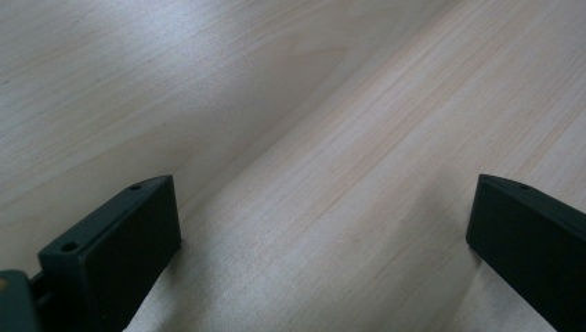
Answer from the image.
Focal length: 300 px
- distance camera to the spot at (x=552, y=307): 3 in
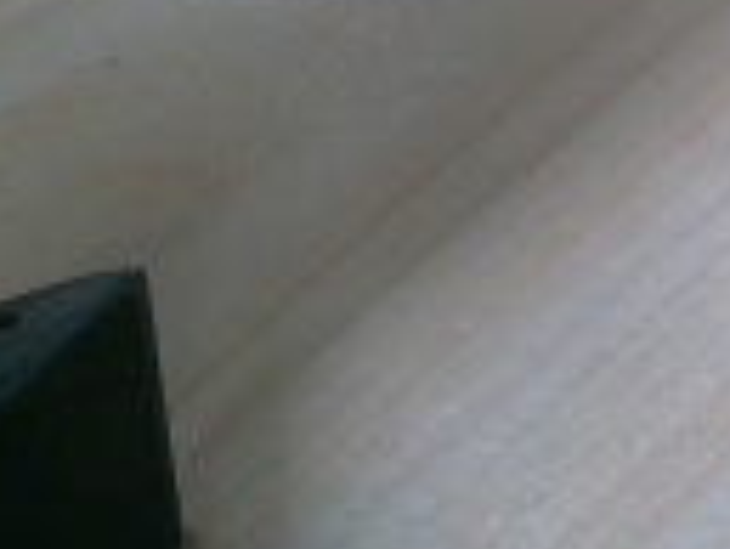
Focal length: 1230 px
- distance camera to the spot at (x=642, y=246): 5 in
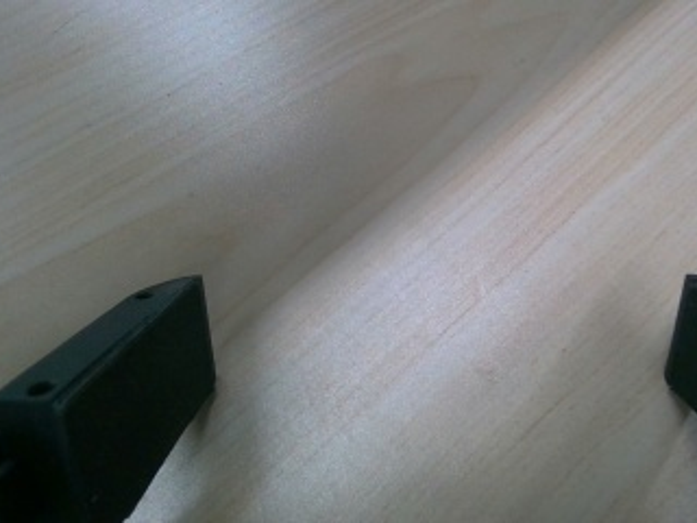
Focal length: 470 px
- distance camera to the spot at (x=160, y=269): 5 in
